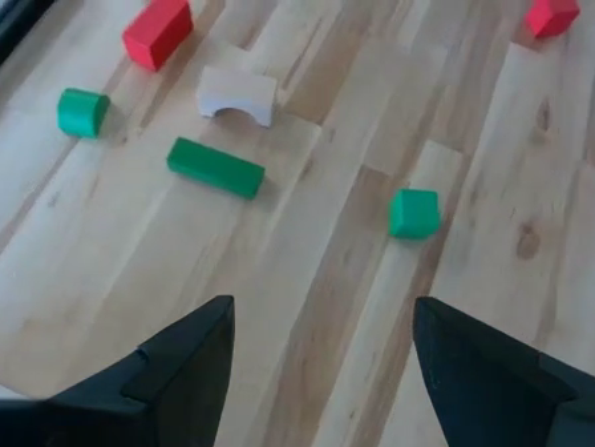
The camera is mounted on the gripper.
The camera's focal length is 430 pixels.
From the camera's viewpoint, on which side of the green cube near column 415, row 212 is the green bar not located: right or left?
right
If the green cube near column 415, row 212 is tapped gently on its right side as the camera sees it, so it shifts a bit, are the green bar and the green cube near column 415, row 212 further apart or closer together afterwards?
closer together
